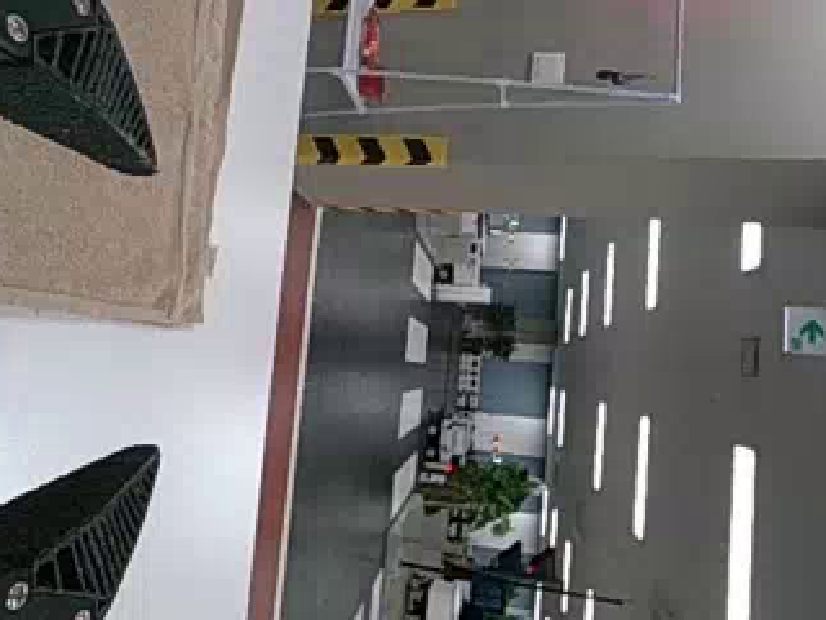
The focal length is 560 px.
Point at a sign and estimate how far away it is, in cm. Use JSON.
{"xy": [811, 324], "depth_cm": 268.9}
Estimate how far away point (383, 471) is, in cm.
582.0
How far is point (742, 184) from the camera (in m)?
2.184
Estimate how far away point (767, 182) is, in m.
2.140
